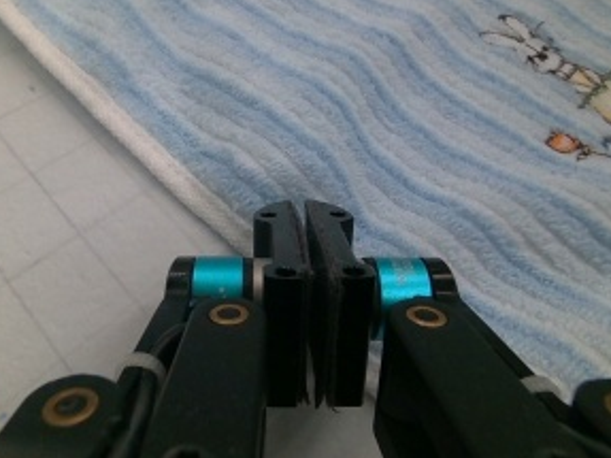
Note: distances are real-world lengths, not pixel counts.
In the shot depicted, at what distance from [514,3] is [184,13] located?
0.418 ft

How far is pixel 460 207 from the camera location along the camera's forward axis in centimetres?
13.3

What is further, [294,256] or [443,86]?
[443,86]

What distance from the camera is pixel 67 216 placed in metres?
0.112

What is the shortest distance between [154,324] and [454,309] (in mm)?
48

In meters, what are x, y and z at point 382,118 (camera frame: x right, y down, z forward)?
(0.023, -0.034, 0.145)

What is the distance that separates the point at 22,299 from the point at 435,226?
105mm

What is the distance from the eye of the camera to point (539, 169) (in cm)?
14.5

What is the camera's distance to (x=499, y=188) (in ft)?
0.456

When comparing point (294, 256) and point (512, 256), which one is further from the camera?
point (512, 256)

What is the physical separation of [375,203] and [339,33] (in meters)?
0.072

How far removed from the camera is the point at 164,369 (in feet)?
0.220

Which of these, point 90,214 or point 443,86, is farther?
point 443,86

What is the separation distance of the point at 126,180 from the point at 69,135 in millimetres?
24

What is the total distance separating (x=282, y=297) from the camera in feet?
0.251

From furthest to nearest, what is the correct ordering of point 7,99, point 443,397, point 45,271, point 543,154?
1. point 543,154
2. point 7,99
3. point 45,271
4. point 443,397

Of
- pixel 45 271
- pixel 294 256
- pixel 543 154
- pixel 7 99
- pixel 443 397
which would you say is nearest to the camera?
pixel 443 397

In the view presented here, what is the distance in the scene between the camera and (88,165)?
12.0 centimetres

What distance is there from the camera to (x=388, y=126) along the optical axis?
144mm

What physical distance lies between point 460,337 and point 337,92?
10.0 centimetres

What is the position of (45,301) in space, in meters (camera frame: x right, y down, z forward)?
(-0.060, 0.017, 0.101)

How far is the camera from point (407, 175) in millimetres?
135

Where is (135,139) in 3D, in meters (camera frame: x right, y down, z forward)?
(-0.049, -0.026, 0.127)
